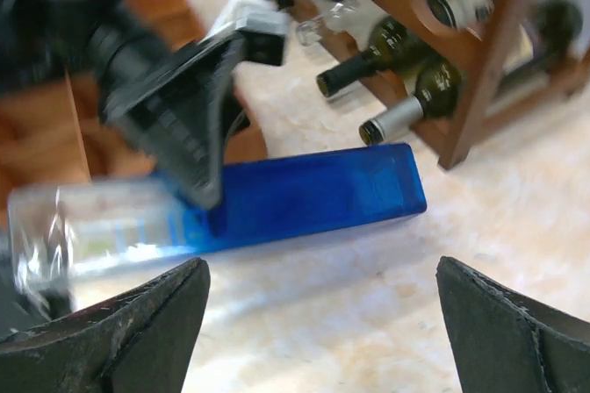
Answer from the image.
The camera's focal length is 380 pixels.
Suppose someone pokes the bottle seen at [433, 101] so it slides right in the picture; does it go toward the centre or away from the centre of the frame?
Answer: away from the centre
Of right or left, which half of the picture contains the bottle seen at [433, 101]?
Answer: right
